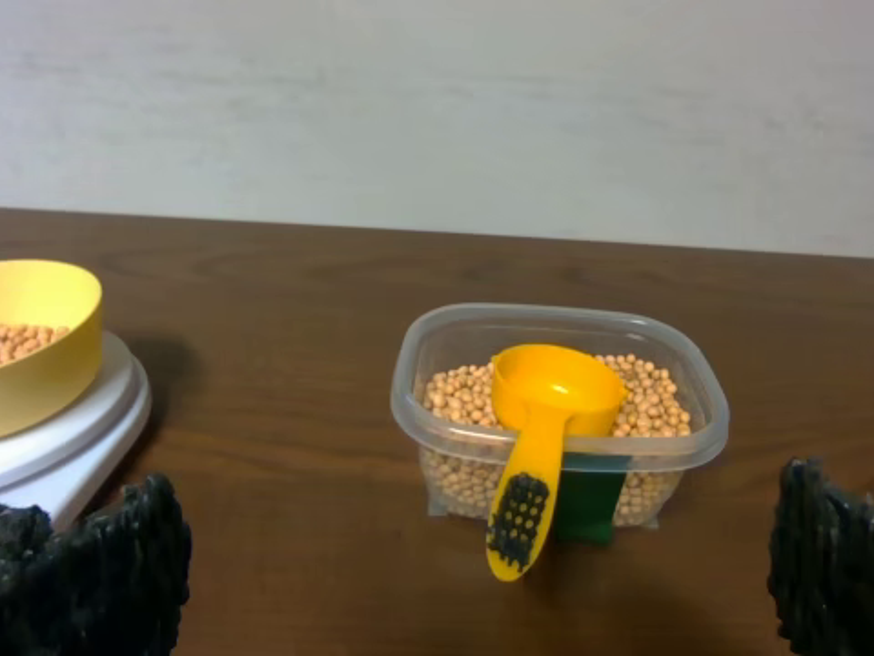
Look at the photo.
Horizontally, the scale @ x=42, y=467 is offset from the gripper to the left.
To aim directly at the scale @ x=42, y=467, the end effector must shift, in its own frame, down.
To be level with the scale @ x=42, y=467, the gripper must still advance 15.2 centimeters.
